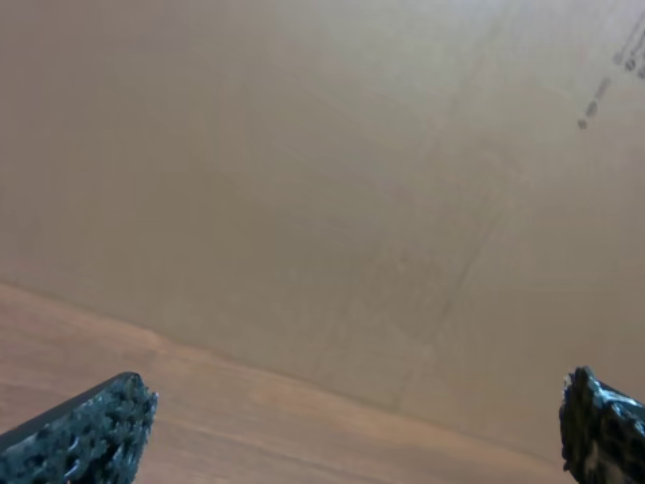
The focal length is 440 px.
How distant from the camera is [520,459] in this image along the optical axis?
2.315ft

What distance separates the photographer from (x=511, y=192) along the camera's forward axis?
621 mm

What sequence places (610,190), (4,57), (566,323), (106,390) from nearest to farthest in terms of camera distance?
(106,390) < (4,57) < (610,190) < (566,323)

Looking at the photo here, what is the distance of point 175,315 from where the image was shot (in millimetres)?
630

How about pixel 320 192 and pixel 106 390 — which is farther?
pixel 320 192

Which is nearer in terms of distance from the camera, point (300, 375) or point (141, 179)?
point (141, 179)

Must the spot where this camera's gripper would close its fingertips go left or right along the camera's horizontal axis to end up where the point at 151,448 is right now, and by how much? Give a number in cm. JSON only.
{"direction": "left", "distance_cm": 17.5}

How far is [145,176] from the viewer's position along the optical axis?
583 millimetres

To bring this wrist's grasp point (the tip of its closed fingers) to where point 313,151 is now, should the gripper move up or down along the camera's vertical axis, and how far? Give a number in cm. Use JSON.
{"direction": "up", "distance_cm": 15.5}

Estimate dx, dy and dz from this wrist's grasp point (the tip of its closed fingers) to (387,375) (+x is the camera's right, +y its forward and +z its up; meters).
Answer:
(0.096, 0.585, -0.176)

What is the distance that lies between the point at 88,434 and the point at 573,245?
0.714 metres

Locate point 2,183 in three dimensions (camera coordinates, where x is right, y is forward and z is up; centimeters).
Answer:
(-39.4, 57.4, 7.2)

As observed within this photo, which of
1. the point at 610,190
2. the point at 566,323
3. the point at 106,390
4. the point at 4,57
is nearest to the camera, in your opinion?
the point at 106,390

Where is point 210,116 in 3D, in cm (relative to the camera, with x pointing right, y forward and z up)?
(-14.1, 56.9, 16.0)

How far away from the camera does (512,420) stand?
28.34 inches

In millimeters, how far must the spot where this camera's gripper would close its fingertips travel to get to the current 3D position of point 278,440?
474

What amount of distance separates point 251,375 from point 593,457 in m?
0.581

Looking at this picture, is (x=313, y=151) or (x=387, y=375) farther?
(x=387, y=375)

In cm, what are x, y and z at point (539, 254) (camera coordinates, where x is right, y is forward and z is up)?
(33.7, 64.8, -2.0)

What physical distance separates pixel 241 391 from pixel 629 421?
55.9cm

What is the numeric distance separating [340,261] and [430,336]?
7.51 inches

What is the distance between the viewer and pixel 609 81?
587 millimetres

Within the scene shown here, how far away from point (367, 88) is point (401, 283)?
280 mm

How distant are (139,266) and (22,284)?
0.484 feet

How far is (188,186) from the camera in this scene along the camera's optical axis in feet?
1.933

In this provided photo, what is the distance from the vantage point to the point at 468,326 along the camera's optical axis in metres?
0.671

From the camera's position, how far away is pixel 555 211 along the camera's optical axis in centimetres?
63.2
